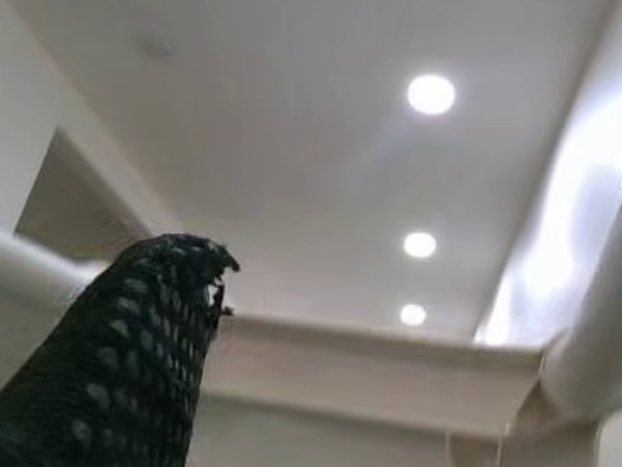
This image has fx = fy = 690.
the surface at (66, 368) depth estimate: 0.067 meters
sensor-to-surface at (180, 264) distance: 0.087 meters
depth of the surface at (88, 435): 0.063 meters
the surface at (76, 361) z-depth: 0.067 meters
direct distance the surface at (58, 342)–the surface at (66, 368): 0.006 meters
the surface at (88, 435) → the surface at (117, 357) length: 0.009 meters
